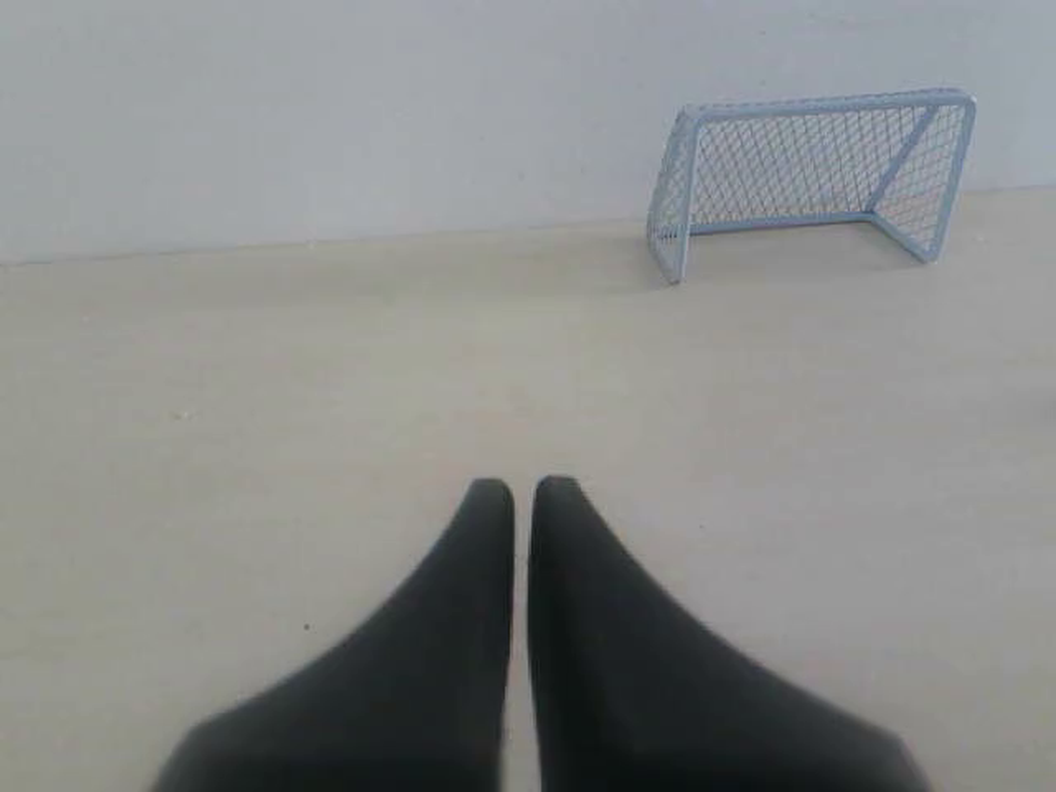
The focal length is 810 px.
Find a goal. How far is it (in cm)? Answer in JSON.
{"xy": [812, 179], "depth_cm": 66.8}
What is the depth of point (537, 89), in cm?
65.0
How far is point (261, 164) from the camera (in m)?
0.661
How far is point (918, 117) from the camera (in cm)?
62.7
